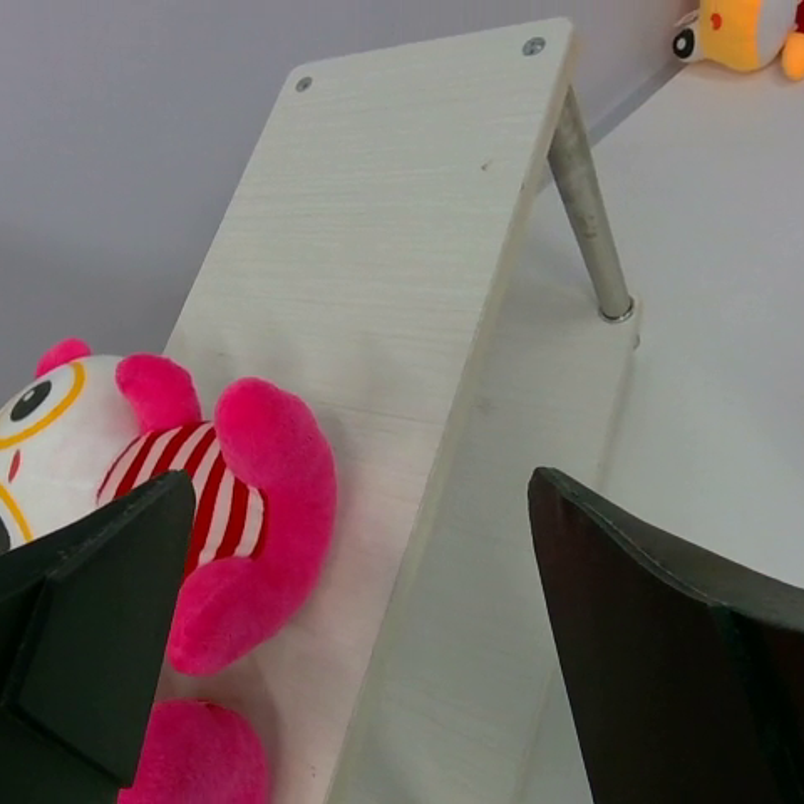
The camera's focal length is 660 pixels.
- jaw tip to the toy @ [101, 422] distance: 17.1 cm
